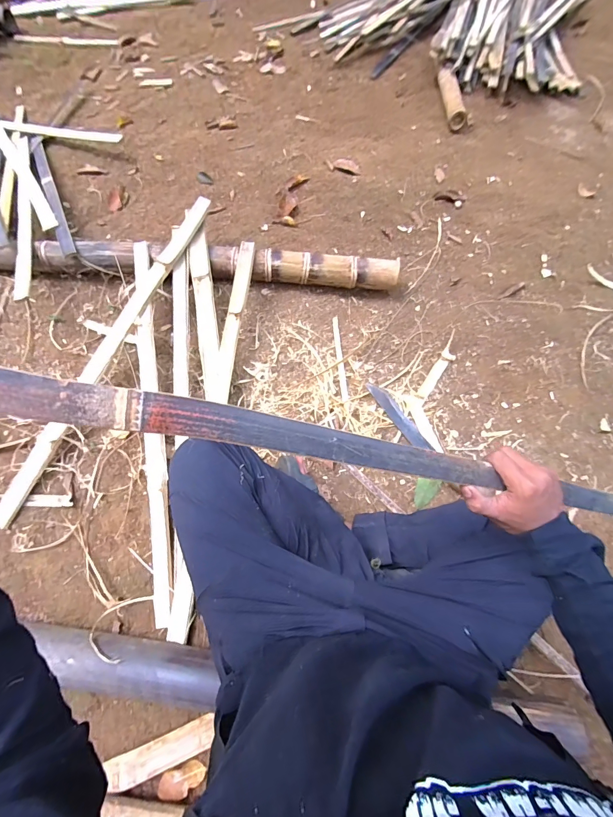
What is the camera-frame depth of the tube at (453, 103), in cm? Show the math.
Edges: (441, 66), (458, 132)
True span across the line of sight ≈ 26.0 cm
Span in pixels = √((458 − 441)² + (132 − 66)²) = 68 px
Focal length ≈ 360 px
Distance = focal length × true span / span in pixels = 360 × 26.0 / 68 = 137.6 cm
